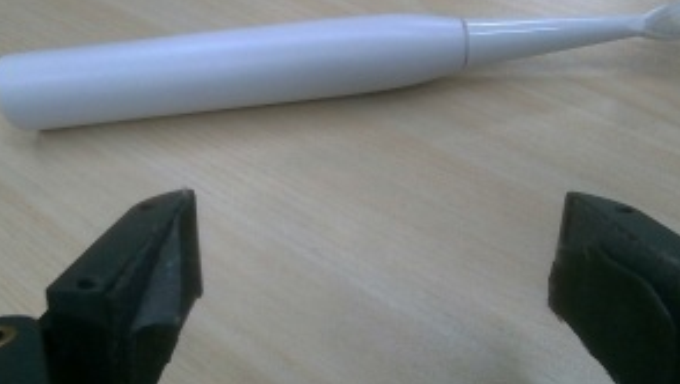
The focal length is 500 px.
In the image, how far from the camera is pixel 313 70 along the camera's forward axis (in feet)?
0.525

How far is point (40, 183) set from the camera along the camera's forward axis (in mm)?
164

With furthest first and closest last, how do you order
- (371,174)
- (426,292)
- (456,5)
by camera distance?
(456,5)
(371,174)
(426,292)

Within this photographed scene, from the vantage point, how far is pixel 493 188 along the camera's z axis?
15.0cm

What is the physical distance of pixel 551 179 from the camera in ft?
0.492

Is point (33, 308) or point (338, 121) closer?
point (33, 308)

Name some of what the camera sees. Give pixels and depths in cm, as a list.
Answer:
- toothbrush (281, 63): 15.9 cm

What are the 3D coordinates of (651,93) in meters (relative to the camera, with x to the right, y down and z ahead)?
(0.100, -0.032, 0.163)

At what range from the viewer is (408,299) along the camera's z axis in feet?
0.442

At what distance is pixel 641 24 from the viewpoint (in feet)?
0.530

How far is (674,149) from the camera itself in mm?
152

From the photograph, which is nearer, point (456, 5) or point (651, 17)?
point (651, 17)

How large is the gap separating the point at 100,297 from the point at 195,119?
0.391ft

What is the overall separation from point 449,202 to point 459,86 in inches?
1.79

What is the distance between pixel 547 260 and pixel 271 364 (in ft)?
0.257

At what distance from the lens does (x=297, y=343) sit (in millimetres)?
131

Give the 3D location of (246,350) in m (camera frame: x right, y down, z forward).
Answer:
(-0.024, 0.041, 0.131)

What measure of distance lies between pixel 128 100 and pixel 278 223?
2.59 inches
